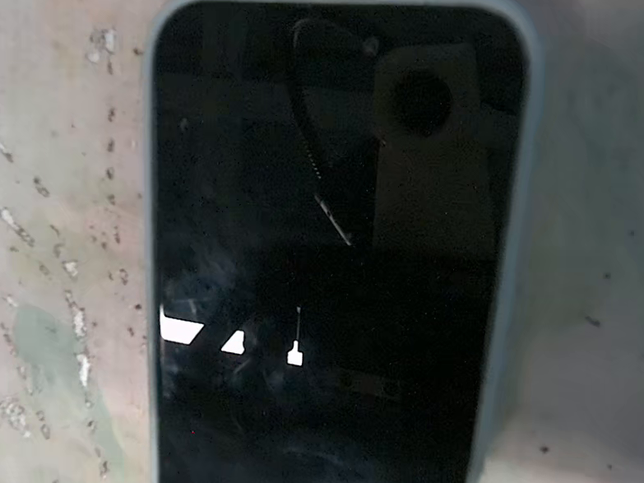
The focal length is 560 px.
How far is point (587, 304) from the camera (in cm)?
11.2
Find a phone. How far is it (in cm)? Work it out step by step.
Pixel: (332, 344)
Edge pixels: (151, 336), (507, 347)
Size in pixels = √((507 − 151)² + (347 − 336)²) = 356 px
Actual size ≈ 7.5 cm
Depth = focal length × actual size ÷ size in pixels = 560 × 7.5 ÷ 356 = 11.8 cm
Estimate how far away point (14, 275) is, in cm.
14.1
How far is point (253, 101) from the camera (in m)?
0.108
